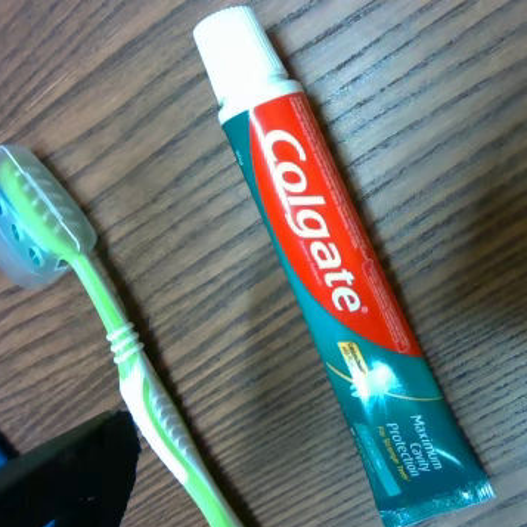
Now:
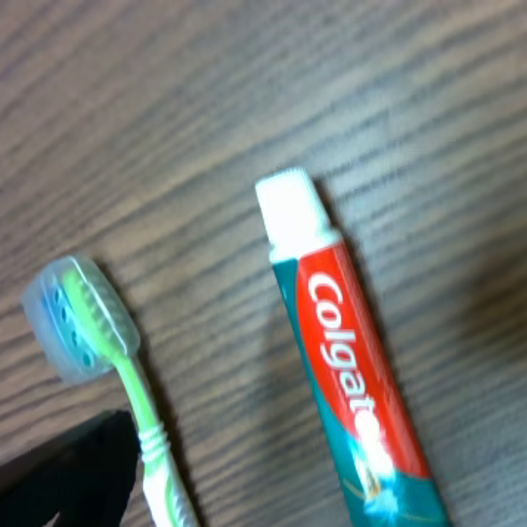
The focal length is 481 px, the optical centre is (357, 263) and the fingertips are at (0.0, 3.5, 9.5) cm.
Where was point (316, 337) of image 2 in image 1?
[279, 204]
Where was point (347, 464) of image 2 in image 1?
[329, 346]
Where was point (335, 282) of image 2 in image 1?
[295, 137]
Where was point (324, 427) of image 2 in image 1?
[300, 308]
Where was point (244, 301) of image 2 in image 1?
[204, 183]
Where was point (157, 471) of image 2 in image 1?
[131, 372]
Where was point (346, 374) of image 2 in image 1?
[317, 244]
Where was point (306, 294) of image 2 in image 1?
[263, 154]
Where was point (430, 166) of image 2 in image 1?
out of view
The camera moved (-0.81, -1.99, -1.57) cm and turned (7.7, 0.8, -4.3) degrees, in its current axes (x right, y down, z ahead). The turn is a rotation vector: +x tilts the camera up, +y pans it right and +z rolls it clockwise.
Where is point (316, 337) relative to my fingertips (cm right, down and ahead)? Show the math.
Same point in image 1: (279, 204)
Lens distortion: small
With the camera's turn undone = (279, 204) rotated by (-7.7, -0.8, 4.3) degrees = (275, 263)
Disparity in y = 263 - 337 = -74 px
Pixels from centre = 263 - 263 = 0 px
Depth = (focal length * move down - pixels from centre * move ahead) / disparity = (481 * (-1.99) - 0 * (-1.57)) / (-74) = (-957.19 - 0) / (-74) = -957.19 / (-74) = 12.9 cm
Right of the camera = (x - centre x) * depth / focal length = (316 - 357) * 12.9 / 481 = -1.1 cm
Down from the camera = (y - centre y) * depth / focal length = (337 - 263) * 12.9 / 481 = 2.0 cm
From the fingertips = (right, down, depth) - fingertips = (-1.1, 2.0, 12.9) - (0.0, 3.5, 9.5) = (-1.1, -1.5, 3.4) cm
Is that point where the fingertips would close? no
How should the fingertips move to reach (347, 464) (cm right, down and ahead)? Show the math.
Same point in image 1: (329, 346)
Lens distortion: small
With the camera's turn undone = (329, 346) rotated by (-7.7, -0.8, 4.3) degrees = (312, 412)
Disparity in y = 412 - 464 = -52 px
Pixels from centre = 412 - 263 = 149 px
Depth = (focal length * move down - pixels from centre * move ahead) / disparity = (481 * (-1.99) - 149 * (-1.57)) / (-52) = (-957.19 - (-233.93)) / (-52) = -723.26 / (-52) = 13.9 cm
Right of the camera = (x - centre x) * depth / focal length = (347 - 357) * 13.9 / 481 = -0.3 cm
Down from the camera = (y - centre y) * depth / focal length = (464 - 263) * 13.9 / 481 = 5.8 cm
From the fingertips = (right, down, depth) - fingertips = (-0.3, 5.8, 13.9) - (0.0, 3.5, 9.5) = (-0.3, 2.3, 4.4) cm
Is that point where the fingertips would close? no
